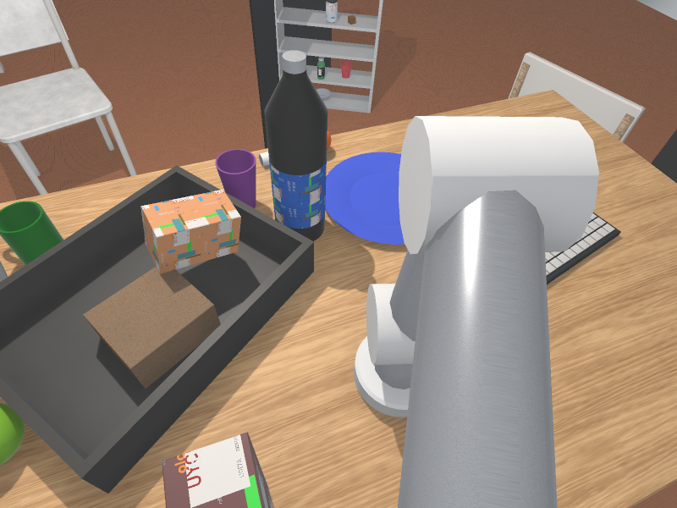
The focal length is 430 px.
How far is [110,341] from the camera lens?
0.549 meters

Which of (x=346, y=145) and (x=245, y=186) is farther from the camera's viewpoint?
(x=346, y=145)

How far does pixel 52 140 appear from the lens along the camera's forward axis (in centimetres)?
240.6

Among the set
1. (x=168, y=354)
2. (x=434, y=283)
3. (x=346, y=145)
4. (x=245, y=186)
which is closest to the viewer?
(x=434, y=283)

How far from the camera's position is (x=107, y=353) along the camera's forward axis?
605mm

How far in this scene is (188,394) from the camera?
54.9 centimetres

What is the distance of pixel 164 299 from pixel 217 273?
0.398 ft

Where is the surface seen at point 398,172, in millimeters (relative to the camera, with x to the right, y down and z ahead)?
(122, -167, 879)

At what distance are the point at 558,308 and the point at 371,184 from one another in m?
0.401

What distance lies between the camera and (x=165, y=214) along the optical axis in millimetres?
592

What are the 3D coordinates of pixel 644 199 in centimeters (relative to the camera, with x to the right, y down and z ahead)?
(61.6, -11.0, 86.8)

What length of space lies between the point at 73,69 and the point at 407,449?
241.5 cm

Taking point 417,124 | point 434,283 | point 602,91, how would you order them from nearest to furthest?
point 434,283
point 417,124
point 602,91

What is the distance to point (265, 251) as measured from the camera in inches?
28.92

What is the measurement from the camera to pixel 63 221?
76.3 cm

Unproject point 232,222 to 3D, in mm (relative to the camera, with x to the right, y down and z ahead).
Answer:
(-154, -46, 623)

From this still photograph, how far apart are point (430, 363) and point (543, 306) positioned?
0.070 meters

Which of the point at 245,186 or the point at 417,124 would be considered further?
the point at 245,186

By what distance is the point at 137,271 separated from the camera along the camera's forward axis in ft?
2.287

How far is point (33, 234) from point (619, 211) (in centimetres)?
102.7

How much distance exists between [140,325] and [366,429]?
1.069 ft

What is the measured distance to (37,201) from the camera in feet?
2.592
